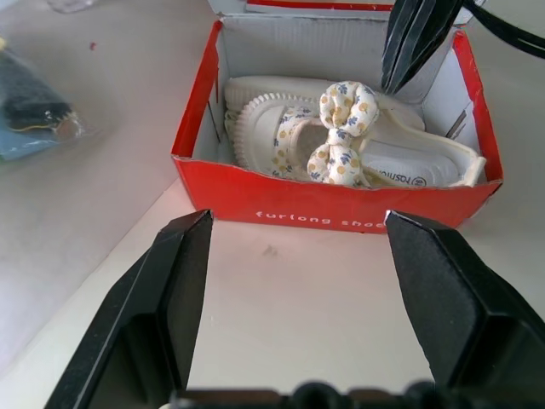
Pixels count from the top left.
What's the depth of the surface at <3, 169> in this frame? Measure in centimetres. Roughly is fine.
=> Roughly 30 centimetres.
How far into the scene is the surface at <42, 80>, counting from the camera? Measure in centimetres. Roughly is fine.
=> Roughly 31 centimetres.
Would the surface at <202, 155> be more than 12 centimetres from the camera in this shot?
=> Yes.
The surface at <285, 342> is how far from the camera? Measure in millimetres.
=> Roughly 206 millimetres.
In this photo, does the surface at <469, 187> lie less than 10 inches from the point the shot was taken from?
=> Yes.
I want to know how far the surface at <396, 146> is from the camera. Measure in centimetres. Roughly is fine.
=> Roughly 22 centimetres.
